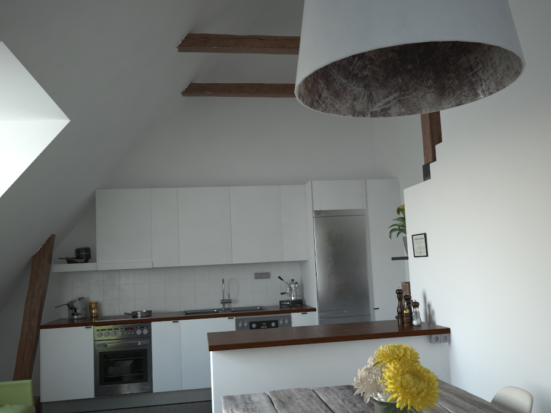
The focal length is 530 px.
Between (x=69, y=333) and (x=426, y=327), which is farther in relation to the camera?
(x=69, y=333)

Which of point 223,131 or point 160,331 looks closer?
point 160,331

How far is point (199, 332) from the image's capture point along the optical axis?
568cm

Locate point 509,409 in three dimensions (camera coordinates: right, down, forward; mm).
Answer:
(1066, 928, 2371)

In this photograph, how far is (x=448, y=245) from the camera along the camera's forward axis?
3660 millimetres

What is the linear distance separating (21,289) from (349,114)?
5460 mm

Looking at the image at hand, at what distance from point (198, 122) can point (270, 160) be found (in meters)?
1.02

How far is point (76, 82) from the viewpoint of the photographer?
370cm

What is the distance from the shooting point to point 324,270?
19.4ft

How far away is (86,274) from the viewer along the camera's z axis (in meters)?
6.30

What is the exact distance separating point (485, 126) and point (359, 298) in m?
3.19

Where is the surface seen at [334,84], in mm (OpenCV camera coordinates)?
(216, -446, 1930)

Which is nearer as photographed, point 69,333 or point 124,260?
point 69,333

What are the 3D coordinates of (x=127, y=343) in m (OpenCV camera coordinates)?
(-1.54, 1.43, 5.52)

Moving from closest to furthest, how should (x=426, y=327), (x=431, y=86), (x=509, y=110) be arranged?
(x=431, y=86) < (x=509, y=110) < (x=426, y=327)

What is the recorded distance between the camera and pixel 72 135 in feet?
14.1

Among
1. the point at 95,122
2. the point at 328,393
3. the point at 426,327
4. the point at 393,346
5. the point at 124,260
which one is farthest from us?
the point at 124,260

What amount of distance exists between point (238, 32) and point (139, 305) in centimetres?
359

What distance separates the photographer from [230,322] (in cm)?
574

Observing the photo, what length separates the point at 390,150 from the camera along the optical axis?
6452 mm

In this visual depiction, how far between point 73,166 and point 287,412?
3.42m

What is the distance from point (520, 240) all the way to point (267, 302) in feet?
13.5

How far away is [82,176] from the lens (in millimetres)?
5271
